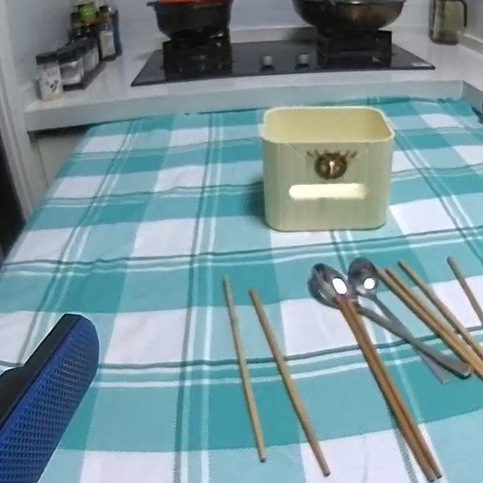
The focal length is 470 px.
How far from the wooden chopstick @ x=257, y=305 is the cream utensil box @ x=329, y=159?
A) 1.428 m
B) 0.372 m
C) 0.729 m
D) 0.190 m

D

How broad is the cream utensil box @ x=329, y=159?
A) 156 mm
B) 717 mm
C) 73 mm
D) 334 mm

A

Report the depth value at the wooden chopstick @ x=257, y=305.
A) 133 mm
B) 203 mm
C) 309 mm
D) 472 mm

D

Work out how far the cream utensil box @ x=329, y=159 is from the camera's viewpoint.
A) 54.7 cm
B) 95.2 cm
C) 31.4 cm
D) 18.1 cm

A

